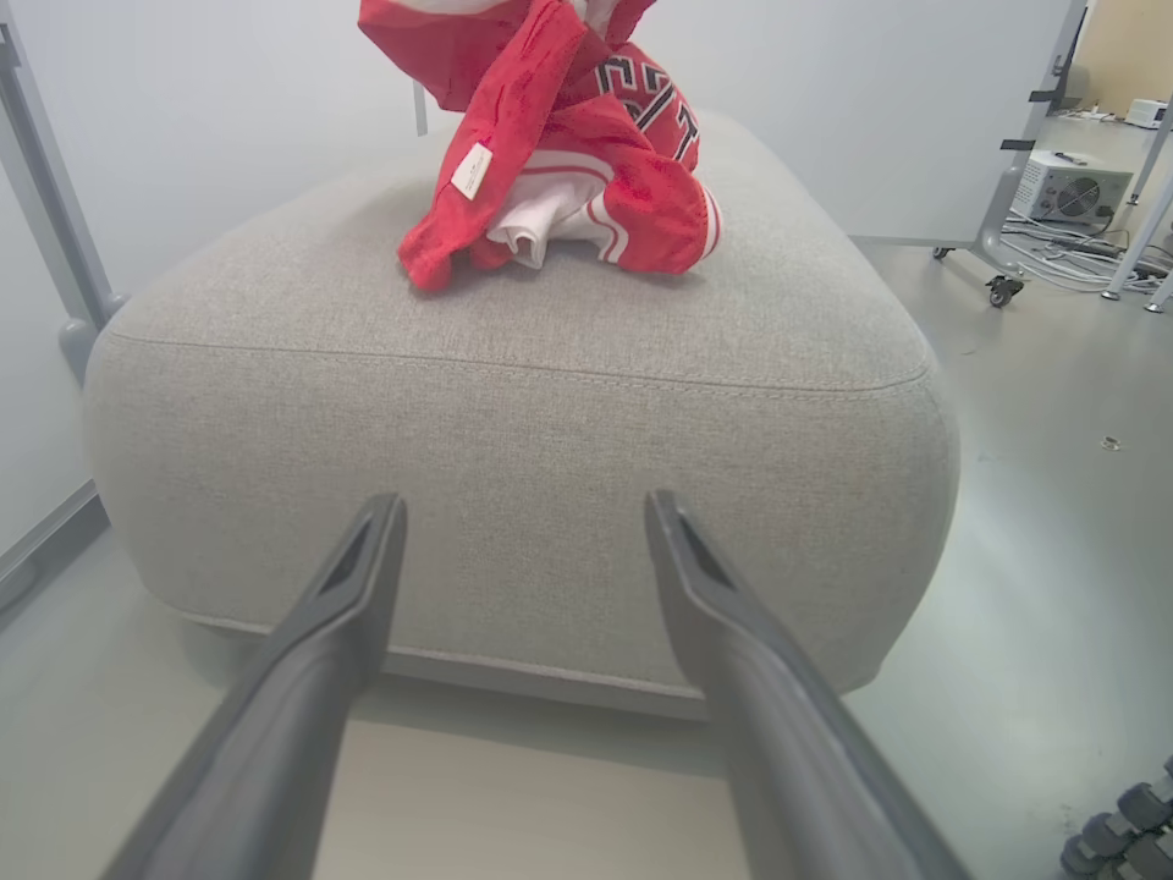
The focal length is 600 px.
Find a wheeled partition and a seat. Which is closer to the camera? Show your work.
Wheeled partition: pixel (1000, 281), depth: about 121.2 cm
Seat: pixel (510, 429), depth: about 31.5 cm
Depths: 31.5 < 121.2
Closer: seat
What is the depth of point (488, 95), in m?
0.315
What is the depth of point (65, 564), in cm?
65.8
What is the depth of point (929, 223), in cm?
126.6
